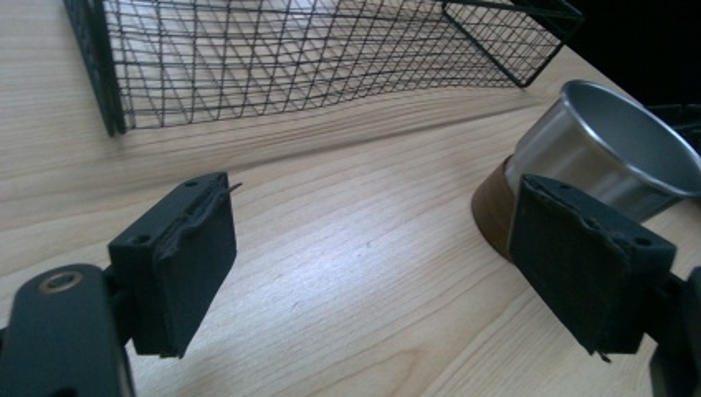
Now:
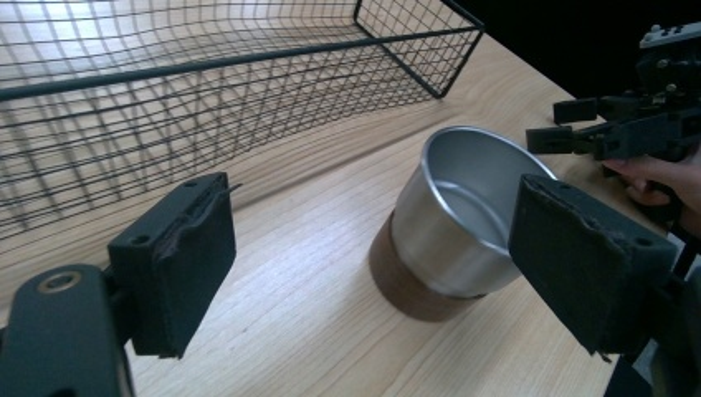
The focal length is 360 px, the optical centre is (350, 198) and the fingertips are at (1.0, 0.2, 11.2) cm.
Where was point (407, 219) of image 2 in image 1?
[542, 155]
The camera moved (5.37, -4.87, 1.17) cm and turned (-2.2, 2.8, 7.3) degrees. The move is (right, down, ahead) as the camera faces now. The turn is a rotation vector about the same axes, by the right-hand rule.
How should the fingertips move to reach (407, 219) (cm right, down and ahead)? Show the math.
In image 1: (542, 155)
Lens distortion: small
Without the rotation = (542, 155) rotated by (2.2, -2.8, -7.3) degrees = (513, 120)
Shift in x = 513 − 407 = 106 px
Pixels from centre = 513 − 350 = 163 px
Depth = (focal length × move right − pixels from centre × move ahead) ÷ shift = (360 × 5.37 − 163 × 1.17) ÷ 106 = (1933.2 − 190.71) ÷ 106 = 1742.49 ÷ 106 = 16.4 cm
Right of the camera = (x − centre x) × depth ÷ focal length = (407 − 350) × 16.4 ÷ 360 = 2.6 cm
Down from the camera = (y − centre y) × depth ÷ focal length = (219 − 198) × 16.4 ÷ 360 = 1.0 cm
Offset = (right, down, depth) − fingertips = (2.6, 1.0, 16.4) − (1.0, 0.2, 11.2) = (1.6, 0.8, 5.2) cm
Is that point where the fingertips would close? no
